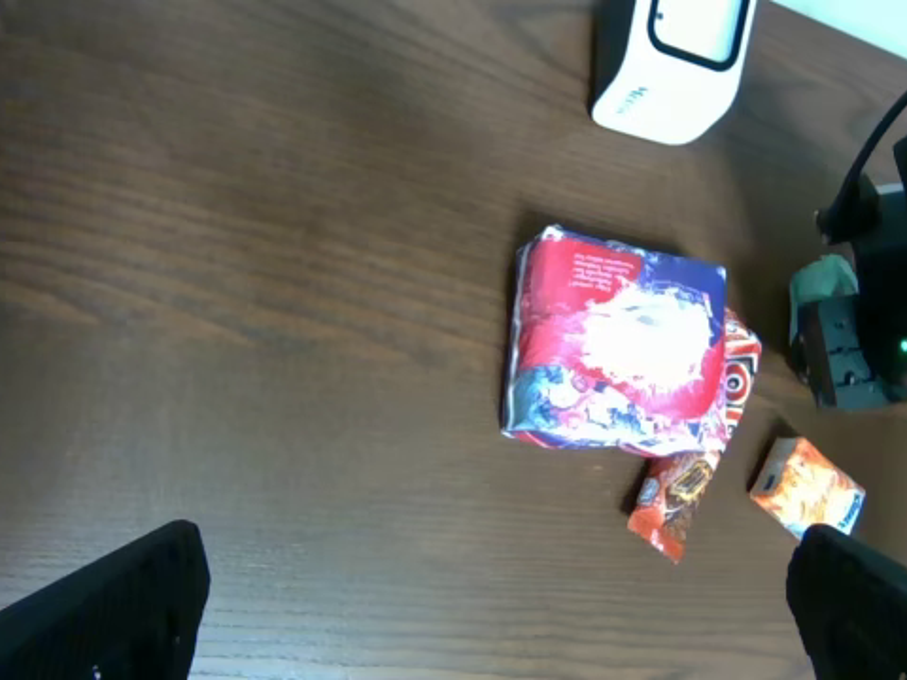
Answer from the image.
**For the red snack packet at [681, 473], what's the left/right correction for the gripper?**
Right 4.6 inches

**Along the tool's pointing axis, how far past the tip is the red snack packet at [681, 473]?**
9.5 inches

